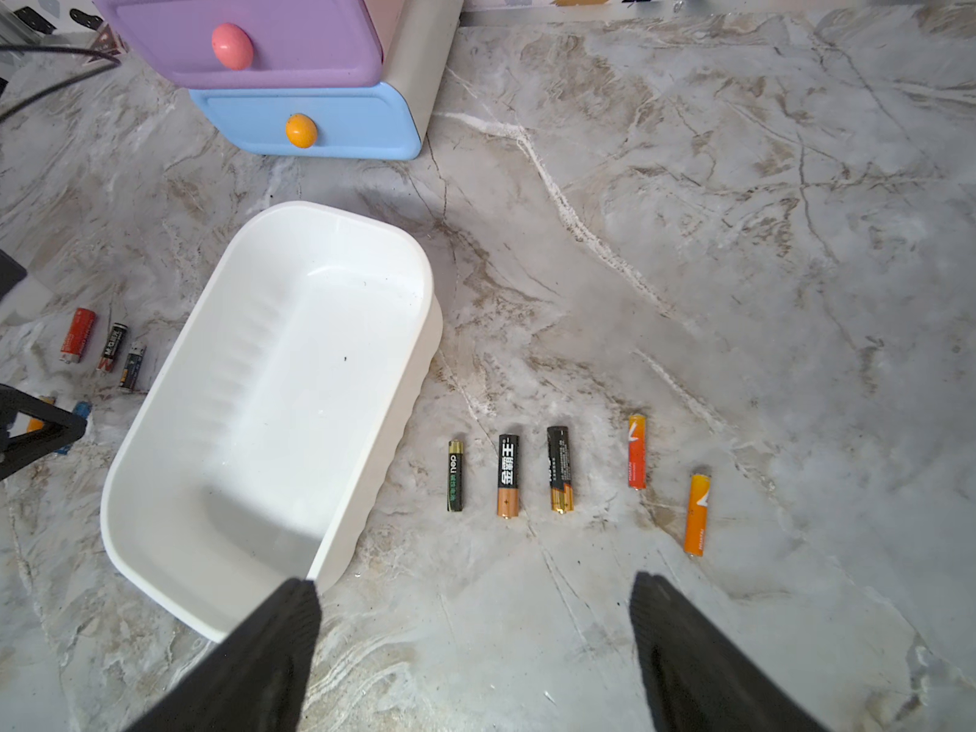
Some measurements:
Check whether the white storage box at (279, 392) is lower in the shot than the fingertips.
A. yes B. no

B. no

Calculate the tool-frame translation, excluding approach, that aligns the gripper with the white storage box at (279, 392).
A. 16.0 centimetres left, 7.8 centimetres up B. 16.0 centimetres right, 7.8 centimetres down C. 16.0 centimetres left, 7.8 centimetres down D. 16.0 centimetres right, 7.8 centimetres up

C. 16.0 centimetres left, 7.8 centimetres down

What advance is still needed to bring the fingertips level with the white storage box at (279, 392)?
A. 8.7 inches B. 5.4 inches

A. 8.7 inches

